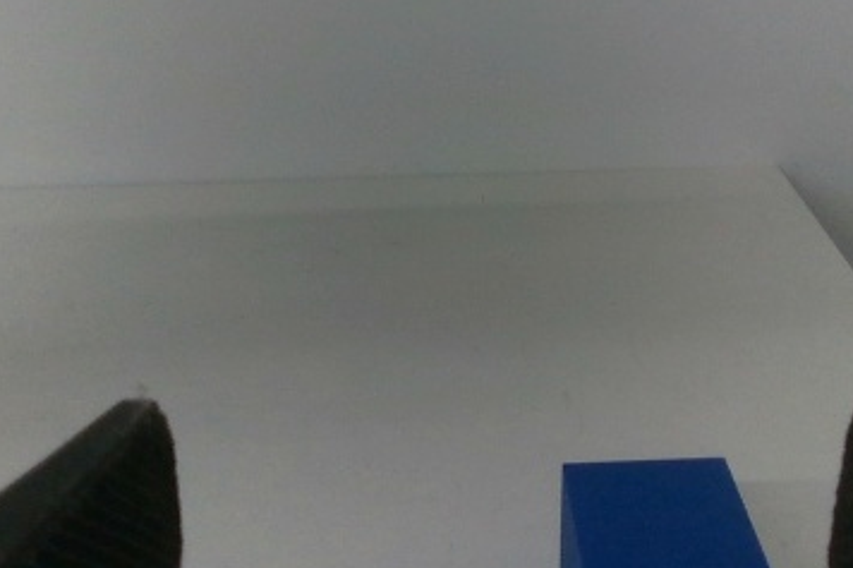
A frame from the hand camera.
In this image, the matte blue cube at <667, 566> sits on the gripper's right.
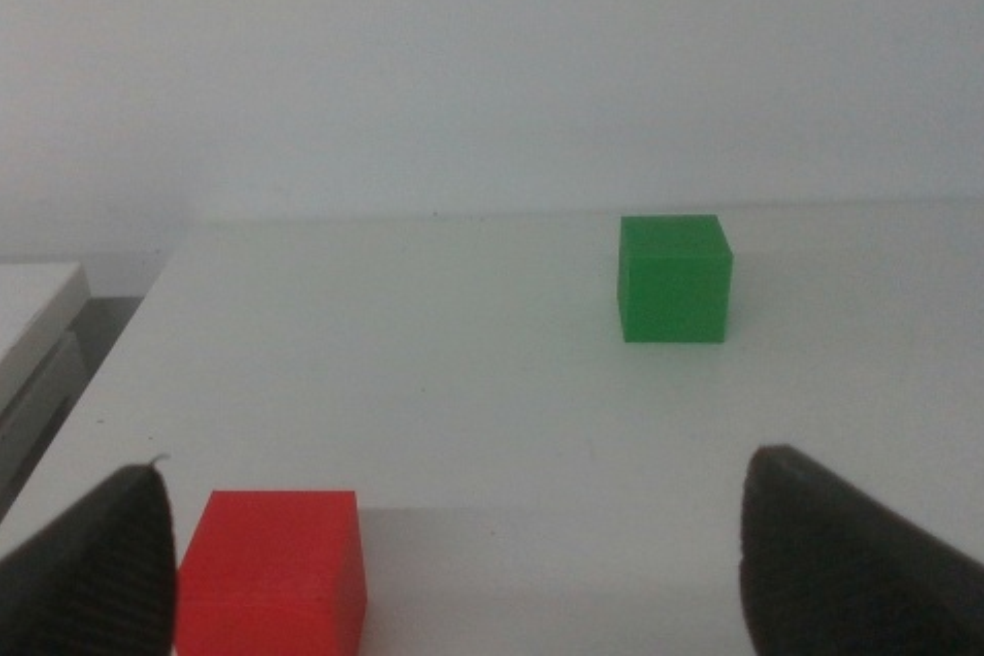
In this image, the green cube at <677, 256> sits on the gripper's right.
